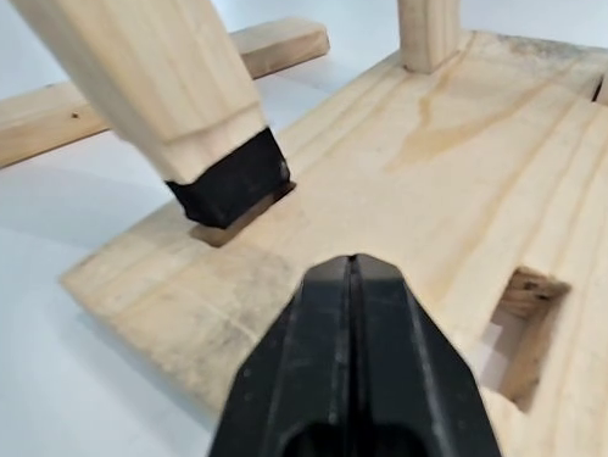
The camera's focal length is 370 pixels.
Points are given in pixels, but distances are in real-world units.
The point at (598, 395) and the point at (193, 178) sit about 12 cm from each other.
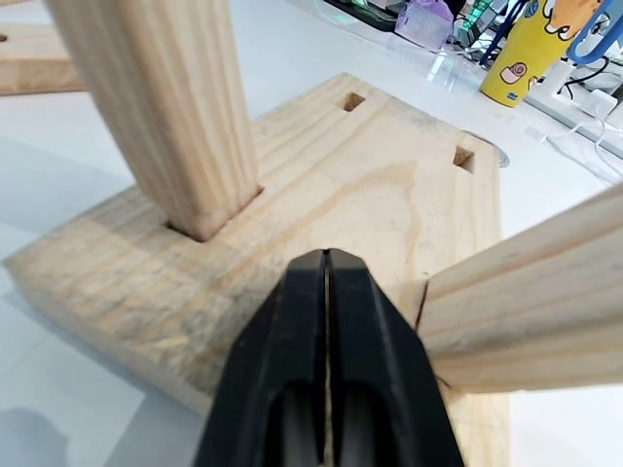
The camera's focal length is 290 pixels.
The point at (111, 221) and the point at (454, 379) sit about 12 cm from each other.
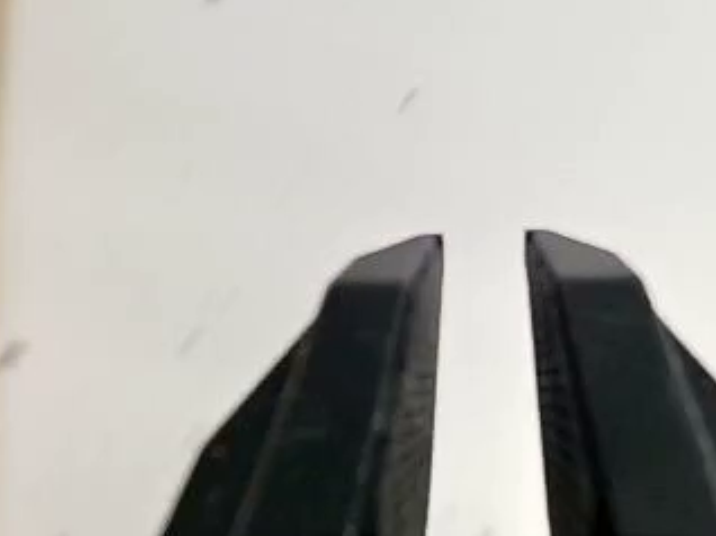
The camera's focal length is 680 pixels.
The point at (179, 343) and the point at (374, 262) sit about 7 cm from each other.
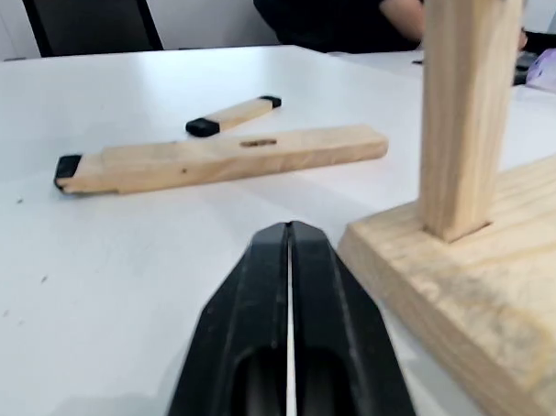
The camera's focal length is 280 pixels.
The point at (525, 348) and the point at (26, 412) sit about 17 cm from each other.
